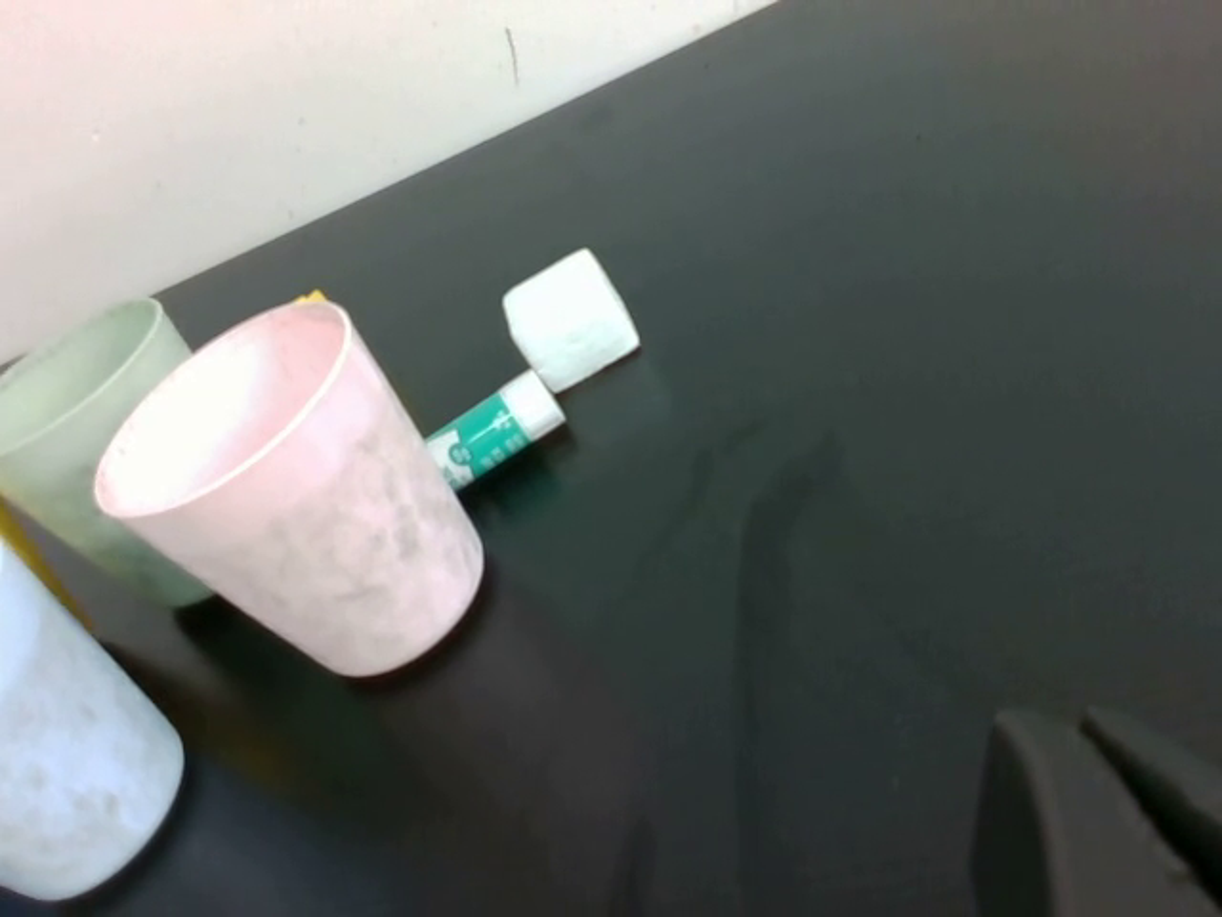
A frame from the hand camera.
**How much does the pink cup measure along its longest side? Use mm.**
95

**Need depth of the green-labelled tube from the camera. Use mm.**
325

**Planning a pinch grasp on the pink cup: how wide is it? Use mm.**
60

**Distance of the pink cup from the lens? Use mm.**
248

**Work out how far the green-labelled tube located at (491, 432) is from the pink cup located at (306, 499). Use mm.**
86

